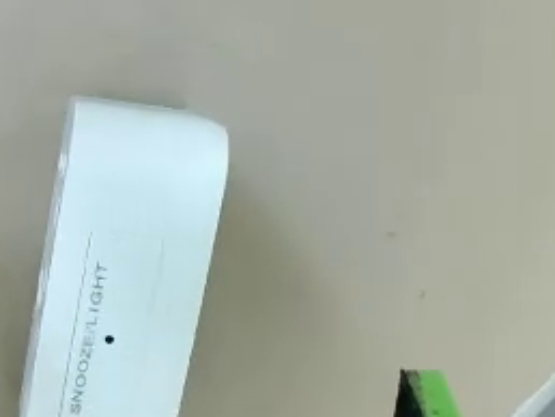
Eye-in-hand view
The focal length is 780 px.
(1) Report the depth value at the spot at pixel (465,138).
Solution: 33.5 centimetres
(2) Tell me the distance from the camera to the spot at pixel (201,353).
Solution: 31.1 centimetres
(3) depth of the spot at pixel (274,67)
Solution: 29.9 centimetres
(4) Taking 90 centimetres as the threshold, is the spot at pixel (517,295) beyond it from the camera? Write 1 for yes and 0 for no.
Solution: 0
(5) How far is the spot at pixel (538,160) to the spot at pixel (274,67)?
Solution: 13.8 centimetres
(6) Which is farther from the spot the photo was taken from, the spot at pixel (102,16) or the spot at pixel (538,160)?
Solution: The spot at pixel (538,160)
